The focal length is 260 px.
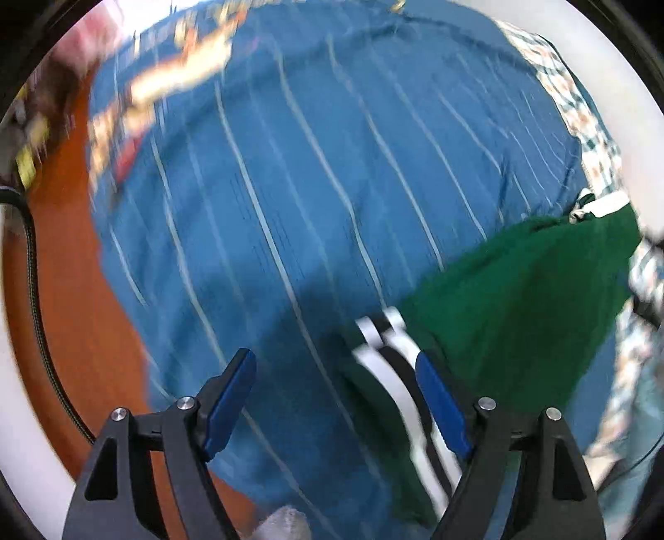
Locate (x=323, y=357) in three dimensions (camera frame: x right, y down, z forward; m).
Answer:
(-0.008, 0.054, 0.174)

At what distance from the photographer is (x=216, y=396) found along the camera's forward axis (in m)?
0.07

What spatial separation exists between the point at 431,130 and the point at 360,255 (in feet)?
0.51

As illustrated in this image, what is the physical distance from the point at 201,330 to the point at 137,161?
0.16m

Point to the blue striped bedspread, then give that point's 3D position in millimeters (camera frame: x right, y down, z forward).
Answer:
(311, 187), at (-16, -69, 180)

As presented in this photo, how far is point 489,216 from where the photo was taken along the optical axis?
0.702 ft

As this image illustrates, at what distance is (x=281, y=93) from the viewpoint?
179mm

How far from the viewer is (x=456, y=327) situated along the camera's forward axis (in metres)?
0.17

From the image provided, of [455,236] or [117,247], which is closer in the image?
[117,247]

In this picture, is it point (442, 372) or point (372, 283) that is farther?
point (372, 283)

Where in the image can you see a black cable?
(37, 316)

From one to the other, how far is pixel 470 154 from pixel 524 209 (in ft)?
0.31

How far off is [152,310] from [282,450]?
14.3cm

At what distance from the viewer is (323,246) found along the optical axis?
178 mm

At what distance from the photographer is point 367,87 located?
7.79 inches

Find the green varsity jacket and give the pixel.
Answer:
[519,299]

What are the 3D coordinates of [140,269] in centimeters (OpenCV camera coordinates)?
(-14.5, -0.8, 15.0)

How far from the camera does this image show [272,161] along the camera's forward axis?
17.4 cm

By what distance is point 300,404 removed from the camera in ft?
0.55

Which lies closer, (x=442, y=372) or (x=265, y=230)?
(x=442, y=372)
